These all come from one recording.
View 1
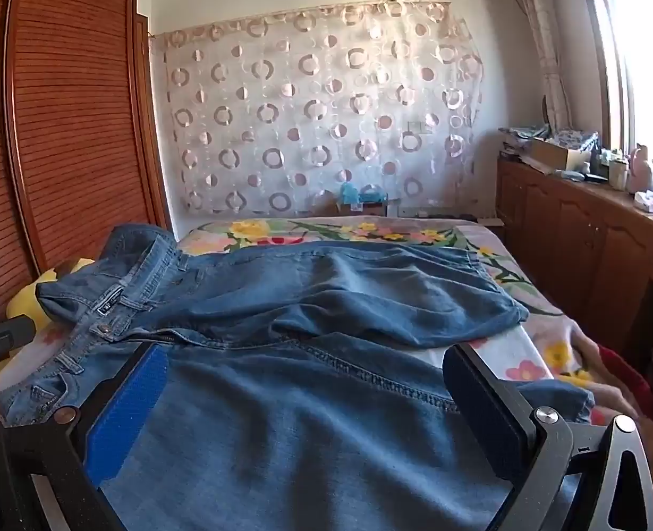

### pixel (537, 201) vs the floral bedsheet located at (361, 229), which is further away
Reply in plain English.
That would be pixel (537, 201).

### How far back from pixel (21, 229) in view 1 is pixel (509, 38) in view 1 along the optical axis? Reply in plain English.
Roughly 1.02 m.

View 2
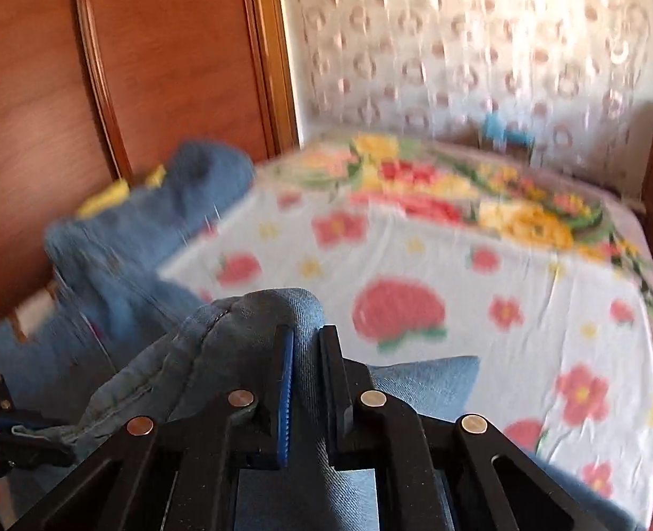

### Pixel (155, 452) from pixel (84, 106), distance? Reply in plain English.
About 0.95 m apart.

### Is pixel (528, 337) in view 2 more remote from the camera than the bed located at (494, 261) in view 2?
No.

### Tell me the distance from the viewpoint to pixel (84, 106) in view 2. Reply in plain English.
Approximately 0.64 m.

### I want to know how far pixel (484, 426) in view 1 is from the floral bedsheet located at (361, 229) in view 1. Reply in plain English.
Estimated: 1.24 m.

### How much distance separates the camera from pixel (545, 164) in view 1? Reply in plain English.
It's 1.42 m away.

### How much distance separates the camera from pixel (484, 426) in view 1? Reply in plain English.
0.08 m.

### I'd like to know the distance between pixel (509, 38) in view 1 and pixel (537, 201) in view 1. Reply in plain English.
1.15 m or so.

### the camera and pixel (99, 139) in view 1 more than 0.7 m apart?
Yes.

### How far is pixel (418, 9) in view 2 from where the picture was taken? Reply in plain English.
Looks like 1.41 m.

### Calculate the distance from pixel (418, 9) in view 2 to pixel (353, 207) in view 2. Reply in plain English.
I'd say 1.73 m.

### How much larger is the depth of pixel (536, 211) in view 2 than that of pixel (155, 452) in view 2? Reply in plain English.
0.83 m behind.

